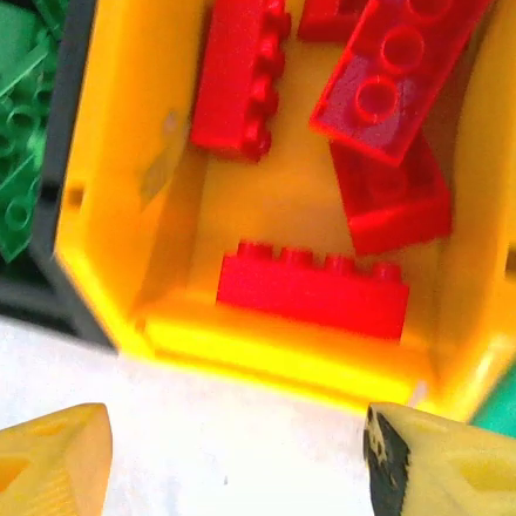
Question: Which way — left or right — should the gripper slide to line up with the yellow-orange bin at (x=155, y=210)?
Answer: left

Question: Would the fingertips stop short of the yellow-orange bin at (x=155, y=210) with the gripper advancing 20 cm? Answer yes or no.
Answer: no

